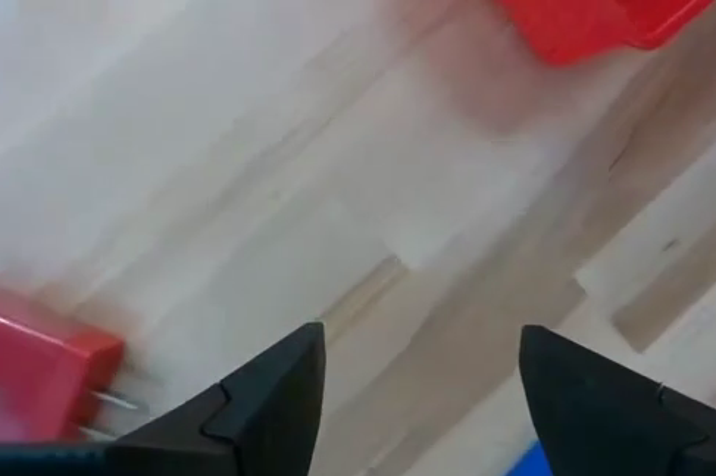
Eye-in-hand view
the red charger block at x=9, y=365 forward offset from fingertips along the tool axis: 3.9 cm
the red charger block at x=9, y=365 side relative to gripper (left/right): left
